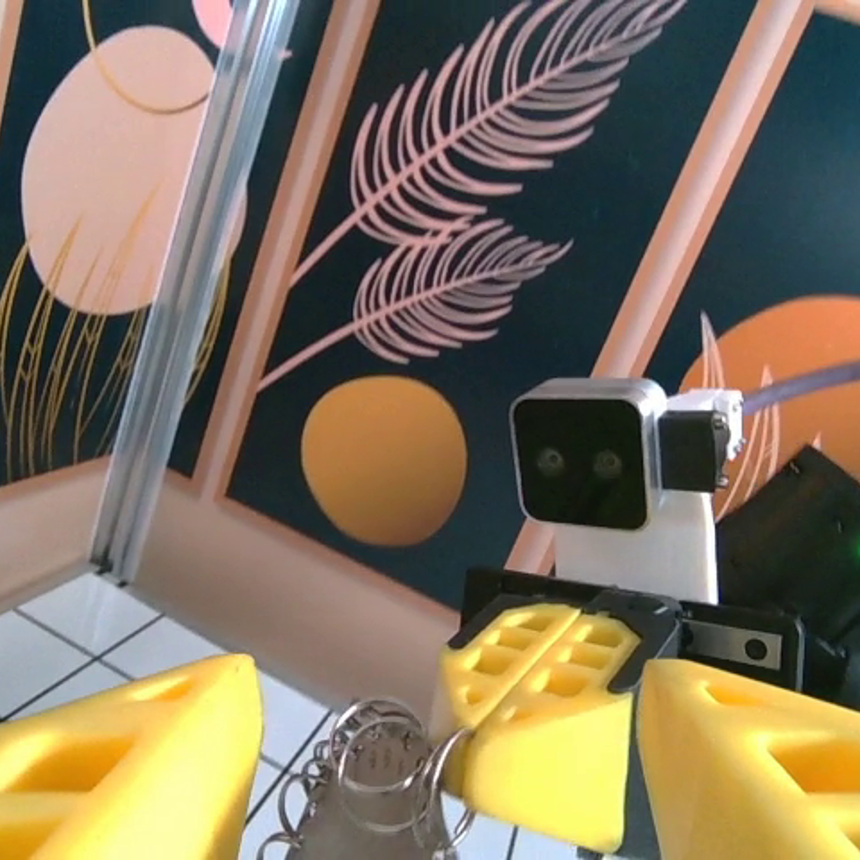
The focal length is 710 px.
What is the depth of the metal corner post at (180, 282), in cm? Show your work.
True size ~ 5.2 cm
Edge pixels: (162, 278), (214, 292)
Size in pixels = sqrt((214 - 162)**2 + (292 - 278)**2) = 54 px
Distance = focal length * true size / size in pixels = 710 * 5.2 / 54 = 68.4 cm
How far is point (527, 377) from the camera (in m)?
0.665
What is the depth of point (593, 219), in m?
0.622
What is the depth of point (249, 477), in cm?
76.5
